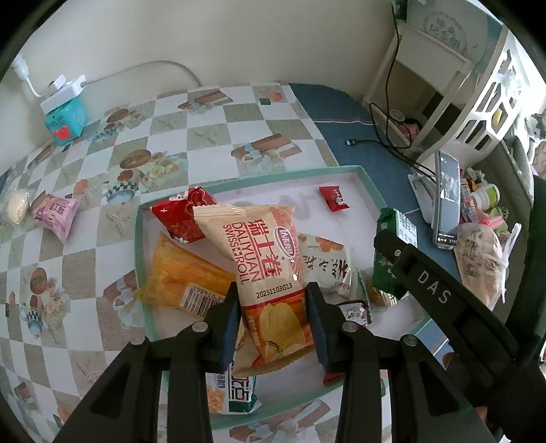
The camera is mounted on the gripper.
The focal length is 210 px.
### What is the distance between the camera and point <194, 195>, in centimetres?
17.3 centimetres

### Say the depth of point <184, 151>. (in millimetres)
269 millimetres

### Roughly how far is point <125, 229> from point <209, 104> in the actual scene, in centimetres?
27.5 centimetres

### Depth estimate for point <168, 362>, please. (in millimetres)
64 millimetres

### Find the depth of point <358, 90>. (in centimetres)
46.1 centimetres

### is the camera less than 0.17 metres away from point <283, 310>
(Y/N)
Y

